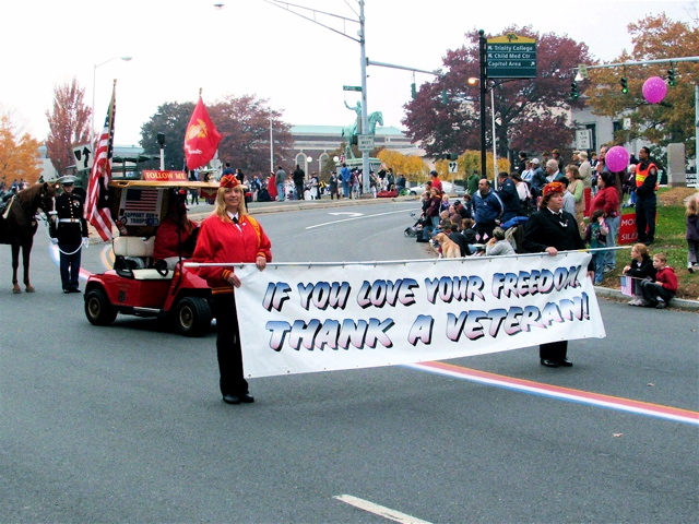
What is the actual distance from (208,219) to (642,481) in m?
4.05

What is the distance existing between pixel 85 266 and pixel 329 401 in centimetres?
1383

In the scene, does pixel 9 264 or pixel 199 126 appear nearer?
pixel 199 126

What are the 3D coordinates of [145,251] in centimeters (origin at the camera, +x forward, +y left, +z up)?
(1277, 290, 15)

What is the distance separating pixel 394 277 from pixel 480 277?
38.1 inches

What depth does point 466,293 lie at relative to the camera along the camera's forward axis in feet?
28.1

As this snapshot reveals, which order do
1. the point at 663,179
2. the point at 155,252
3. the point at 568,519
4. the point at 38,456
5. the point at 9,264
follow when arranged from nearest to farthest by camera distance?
the point at 568,519 → the point at 38,456 → the point at 155,252 → the point at 9,264 → the point at 663,179

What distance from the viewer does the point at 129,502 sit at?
5457 mm

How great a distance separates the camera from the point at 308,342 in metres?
7.79

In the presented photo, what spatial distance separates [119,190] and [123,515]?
7633mm

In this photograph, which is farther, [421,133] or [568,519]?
[421,133]

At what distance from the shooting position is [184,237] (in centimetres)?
1246

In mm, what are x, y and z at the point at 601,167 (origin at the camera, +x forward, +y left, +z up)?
(20703, -5809, 2180)

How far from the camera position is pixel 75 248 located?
1573 cm

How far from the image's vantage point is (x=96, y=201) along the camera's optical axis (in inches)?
472

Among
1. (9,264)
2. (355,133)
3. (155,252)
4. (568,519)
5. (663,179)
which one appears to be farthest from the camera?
(355,133)

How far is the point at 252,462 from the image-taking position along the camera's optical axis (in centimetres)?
618

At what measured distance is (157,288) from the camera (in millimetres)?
12016

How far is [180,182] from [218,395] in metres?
4.46

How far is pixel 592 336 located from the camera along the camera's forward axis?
9.22 metres

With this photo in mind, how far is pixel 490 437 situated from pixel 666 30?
49.5 meters

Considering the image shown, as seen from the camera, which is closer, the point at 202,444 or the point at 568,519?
the point at 568,519

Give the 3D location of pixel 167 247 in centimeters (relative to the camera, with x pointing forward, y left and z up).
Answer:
(1247, 253, 20)
